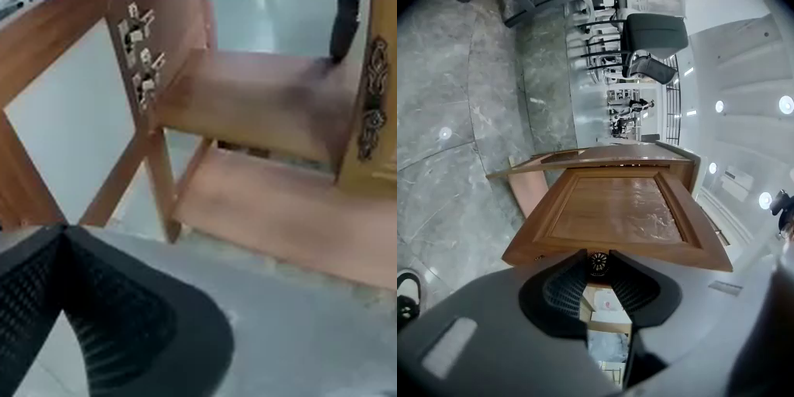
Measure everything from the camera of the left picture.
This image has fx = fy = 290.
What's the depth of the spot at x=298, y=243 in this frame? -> 0.655 m.
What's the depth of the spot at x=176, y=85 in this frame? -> 0.478 m.
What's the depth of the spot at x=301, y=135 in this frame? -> 0.398 m.
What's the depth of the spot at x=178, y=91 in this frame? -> 0.469 m.
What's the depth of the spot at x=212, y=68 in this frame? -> 0.499 m.
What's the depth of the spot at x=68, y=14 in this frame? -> 0.205 m.
